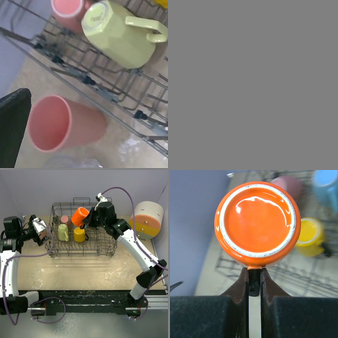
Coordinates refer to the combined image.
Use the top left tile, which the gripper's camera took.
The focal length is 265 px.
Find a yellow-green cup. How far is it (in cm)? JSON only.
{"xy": [119, 32], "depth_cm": 38.7}
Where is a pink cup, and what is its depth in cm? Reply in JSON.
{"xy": [68, 5], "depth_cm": 45.8}
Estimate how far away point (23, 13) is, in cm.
58.8
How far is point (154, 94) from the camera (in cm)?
47.8
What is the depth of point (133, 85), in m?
0.499
